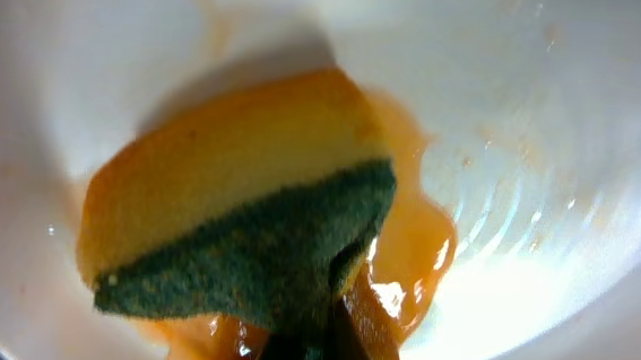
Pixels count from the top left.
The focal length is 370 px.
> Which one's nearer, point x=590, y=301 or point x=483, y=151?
point x=483, y=151
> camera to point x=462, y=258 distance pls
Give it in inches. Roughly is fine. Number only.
4
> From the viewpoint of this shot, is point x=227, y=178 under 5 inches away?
yep
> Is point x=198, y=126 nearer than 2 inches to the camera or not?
nope
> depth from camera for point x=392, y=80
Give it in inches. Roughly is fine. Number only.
3
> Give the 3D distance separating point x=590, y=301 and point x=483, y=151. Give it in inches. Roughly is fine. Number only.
3
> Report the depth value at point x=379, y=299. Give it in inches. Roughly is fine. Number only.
4
